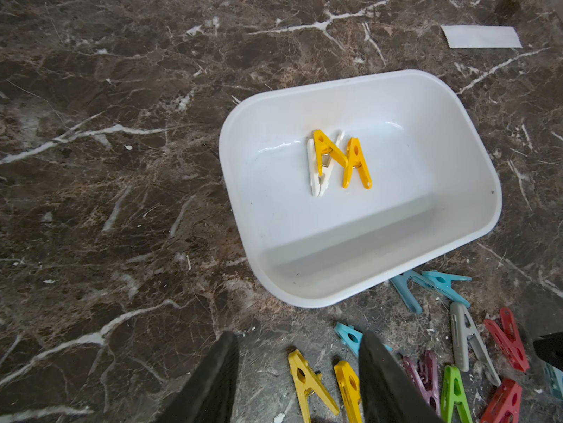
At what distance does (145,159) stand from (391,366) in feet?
0.810

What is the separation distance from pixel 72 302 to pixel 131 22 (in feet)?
0.882

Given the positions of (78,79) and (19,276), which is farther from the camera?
(78,79)

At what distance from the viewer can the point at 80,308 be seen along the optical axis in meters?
0.198

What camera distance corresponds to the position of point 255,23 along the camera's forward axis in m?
0.295

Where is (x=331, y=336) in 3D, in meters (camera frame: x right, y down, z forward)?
(0.047, 0.110, 0.219)

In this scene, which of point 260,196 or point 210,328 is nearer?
point 210,328

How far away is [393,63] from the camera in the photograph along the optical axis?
0.315 metres

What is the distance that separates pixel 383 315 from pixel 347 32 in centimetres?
33.6

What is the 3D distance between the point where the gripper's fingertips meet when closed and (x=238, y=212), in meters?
0.095

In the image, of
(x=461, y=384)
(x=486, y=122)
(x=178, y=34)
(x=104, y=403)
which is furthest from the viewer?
(x=486, y=122)

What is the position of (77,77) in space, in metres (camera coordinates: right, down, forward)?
(-0.197, -0.122, 0.244)

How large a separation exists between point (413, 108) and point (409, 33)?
0.528 ft

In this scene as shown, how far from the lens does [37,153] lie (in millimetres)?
221

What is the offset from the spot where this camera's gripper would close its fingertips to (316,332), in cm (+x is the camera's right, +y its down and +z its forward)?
(2.7, 5.5, 12.3)

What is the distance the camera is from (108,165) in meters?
0.227

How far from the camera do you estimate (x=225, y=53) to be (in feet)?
0.908

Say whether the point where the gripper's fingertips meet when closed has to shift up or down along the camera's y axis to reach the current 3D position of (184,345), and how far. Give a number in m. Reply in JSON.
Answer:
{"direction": "down", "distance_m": 0.053}

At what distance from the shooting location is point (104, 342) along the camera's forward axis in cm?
19.4

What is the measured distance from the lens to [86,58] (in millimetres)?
250

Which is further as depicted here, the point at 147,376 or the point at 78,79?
the point at 78,79

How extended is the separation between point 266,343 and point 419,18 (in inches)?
18.30

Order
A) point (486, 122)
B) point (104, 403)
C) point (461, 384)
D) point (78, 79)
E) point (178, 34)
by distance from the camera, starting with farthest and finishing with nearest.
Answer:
point (486, 122), point (178, 34), point (78, 79), point (461, 384), point (104, 403)

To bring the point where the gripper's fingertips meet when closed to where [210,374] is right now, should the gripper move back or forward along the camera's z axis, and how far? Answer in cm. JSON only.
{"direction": "back", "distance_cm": 2.2}

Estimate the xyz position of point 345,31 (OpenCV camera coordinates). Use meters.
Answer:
(0.088, -0.229, 0.315)

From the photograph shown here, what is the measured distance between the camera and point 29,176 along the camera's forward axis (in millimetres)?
216

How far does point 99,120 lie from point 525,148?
53.0 cm
